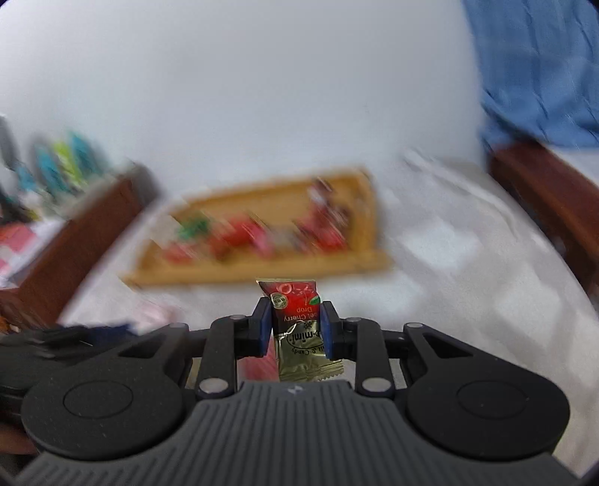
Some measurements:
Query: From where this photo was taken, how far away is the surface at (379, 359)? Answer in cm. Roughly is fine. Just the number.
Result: 7
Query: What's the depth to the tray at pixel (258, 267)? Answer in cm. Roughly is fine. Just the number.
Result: 32
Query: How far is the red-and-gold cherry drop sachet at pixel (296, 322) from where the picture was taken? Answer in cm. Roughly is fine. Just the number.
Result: 13
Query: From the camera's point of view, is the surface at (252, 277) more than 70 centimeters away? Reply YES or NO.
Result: NO
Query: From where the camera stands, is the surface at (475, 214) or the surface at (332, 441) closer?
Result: surface at (332, 441)
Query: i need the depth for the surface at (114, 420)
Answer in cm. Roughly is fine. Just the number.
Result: 4
